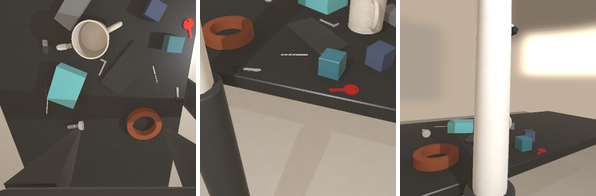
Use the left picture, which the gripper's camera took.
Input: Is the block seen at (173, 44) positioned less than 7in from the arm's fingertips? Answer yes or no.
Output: No
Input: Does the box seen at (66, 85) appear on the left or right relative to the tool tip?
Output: Left
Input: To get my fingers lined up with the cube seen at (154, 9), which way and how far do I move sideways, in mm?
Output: Right: 86mm
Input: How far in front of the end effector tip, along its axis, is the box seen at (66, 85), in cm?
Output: 24.6cm
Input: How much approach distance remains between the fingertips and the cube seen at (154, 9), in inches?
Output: 9.9in
